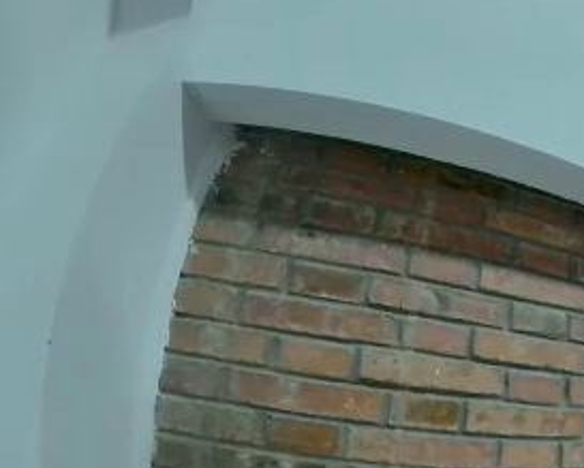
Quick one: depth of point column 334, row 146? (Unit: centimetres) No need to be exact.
about 61 centimetres
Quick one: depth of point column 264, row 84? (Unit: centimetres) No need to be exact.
about 48 centimetres
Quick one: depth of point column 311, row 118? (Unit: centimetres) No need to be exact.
about 52 centimetres
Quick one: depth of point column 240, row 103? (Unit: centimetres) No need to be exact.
about 53 centimetres
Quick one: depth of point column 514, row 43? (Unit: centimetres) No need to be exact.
about 47 centimetres
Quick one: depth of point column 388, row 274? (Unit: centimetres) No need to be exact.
about 50 centimetres
